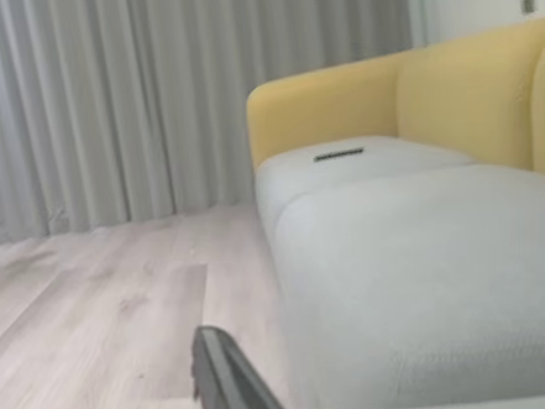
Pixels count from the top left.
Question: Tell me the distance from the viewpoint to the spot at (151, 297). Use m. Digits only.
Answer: 2.26

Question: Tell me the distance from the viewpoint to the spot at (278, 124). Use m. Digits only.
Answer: 3.14

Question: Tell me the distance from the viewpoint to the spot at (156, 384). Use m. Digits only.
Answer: 1.49

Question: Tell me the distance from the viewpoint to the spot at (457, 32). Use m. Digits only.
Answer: 3.24

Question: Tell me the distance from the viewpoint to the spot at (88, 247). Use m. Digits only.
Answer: 3.39

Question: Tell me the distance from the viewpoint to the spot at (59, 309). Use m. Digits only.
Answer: 2.24

